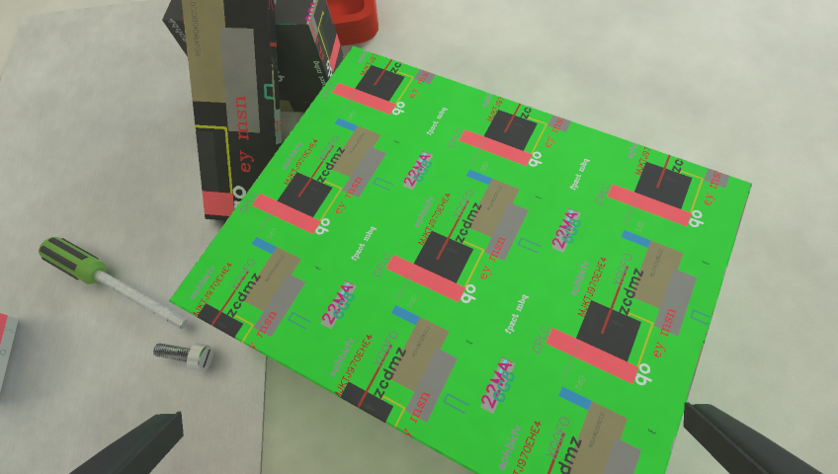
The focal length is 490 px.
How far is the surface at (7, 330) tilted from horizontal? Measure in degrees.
90°
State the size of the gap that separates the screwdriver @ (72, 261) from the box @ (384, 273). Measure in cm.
4 cm
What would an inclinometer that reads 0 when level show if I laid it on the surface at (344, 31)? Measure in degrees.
90°
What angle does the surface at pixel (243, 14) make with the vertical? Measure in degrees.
47°
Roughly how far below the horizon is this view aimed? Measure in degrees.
65°
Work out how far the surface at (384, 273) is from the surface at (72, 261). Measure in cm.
22 cm
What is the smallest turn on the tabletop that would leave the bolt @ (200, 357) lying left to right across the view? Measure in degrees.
10°
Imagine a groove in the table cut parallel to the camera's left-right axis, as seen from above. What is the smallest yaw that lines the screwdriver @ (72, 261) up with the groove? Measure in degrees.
28°
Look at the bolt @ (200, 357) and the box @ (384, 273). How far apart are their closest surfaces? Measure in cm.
2 cm
